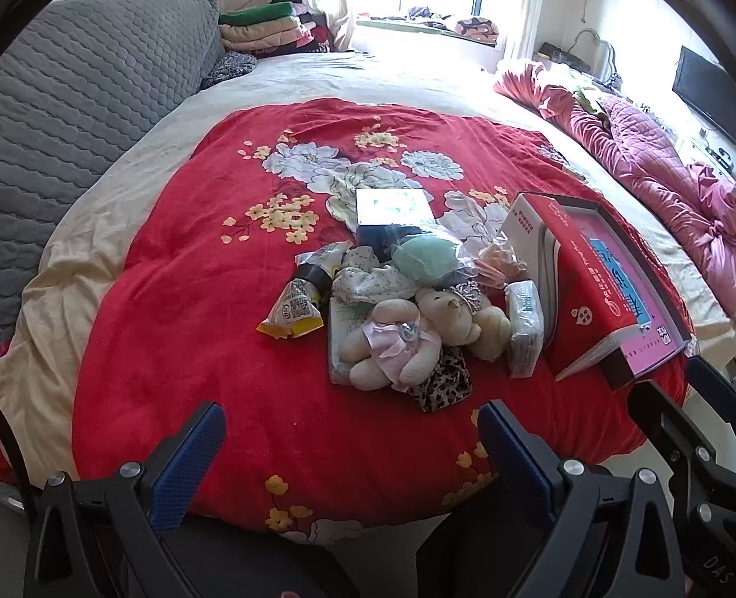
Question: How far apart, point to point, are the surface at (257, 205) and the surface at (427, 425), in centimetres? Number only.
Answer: 32.7

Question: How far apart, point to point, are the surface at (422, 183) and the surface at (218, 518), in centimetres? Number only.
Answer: 47.6

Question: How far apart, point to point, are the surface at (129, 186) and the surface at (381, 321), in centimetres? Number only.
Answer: 52.7

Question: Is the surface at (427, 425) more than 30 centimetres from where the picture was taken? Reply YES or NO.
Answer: NO.

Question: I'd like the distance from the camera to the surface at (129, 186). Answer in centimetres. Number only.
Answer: 40.5

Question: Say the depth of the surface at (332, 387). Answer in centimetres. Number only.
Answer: 23.4

